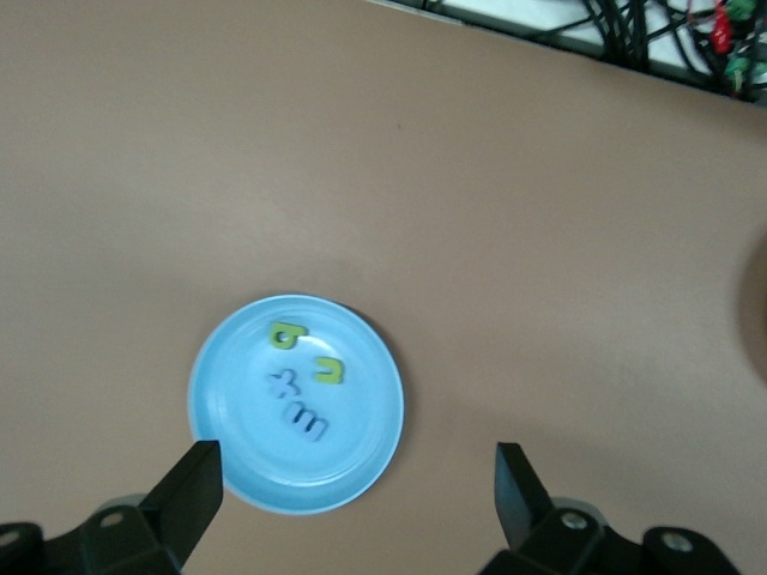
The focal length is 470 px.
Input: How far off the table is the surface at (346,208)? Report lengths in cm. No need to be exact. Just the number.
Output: 0
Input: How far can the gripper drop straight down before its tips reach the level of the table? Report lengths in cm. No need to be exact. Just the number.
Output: 27
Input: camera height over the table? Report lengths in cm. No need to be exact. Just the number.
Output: 43
